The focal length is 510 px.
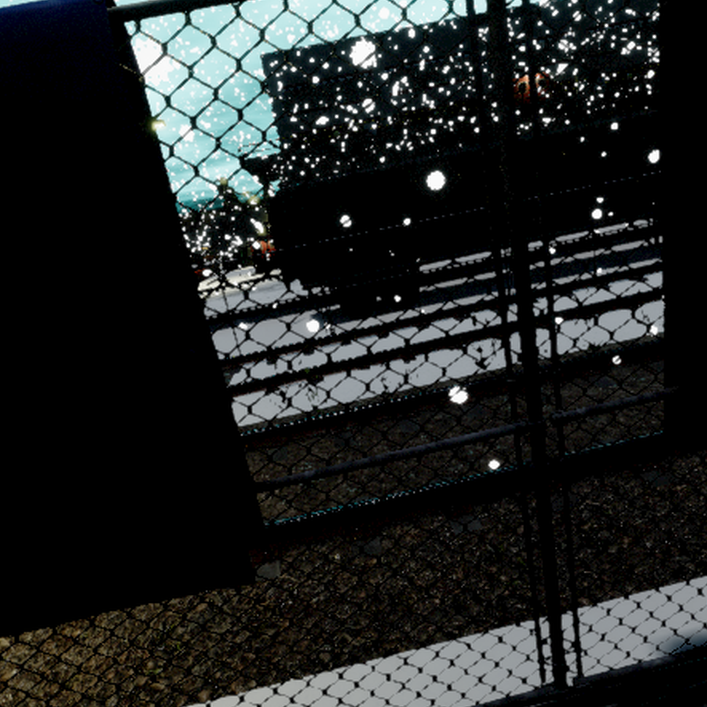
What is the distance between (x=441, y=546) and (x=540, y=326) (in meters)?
5.72

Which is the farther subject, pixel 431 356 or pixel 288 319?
pixel 288 319

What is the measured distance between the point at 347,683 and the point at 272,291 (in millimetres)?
23370

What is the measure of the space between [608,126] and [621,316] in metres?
8.46

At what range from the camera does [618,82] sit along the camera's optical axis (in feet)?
139

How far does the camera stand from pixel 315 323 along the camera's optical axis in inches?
224

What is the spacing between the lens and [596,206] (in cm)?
1456

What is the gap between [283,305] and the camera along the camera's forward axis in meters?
18.2

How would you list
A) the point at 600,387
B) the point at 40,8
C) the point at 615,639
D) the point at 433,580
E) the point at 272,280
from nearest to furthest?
the point at 40,8 → the point at 615,639 → the point at 433,580 → the point at 600,387 → the point at 272,280

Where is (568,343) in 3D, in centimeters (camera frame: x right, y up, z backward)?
(323, 12, -763)

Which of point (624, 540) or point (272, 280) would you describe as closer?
point (624, 540)

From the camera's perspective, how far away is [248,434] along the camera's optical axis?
583 centimetres

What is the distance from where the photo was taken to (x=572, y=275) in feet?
49.4

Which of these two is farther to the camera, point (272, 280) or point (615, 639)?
point (272, 280)

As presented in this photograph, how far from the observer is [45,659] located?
3279mm

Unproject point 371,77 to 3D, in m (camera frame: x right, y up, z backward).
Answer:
(1.36, 21.08, -40.52)

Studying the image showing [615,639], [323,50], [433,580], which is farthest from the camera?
[323,50]

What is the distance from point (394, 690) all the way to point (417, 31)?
45.8m

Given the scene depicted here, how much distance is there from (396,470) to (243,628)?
2030 millimetres

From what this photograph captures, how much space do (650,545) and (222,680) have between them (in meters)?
2.82

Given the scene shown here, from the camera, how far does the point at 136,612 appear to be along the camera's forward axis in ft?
11.5

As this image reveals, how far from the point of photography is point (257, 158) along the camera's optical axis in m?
37.9

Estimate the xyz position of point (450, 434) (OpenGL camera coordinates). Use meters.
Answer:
(1.02, -0.86, -5.28)
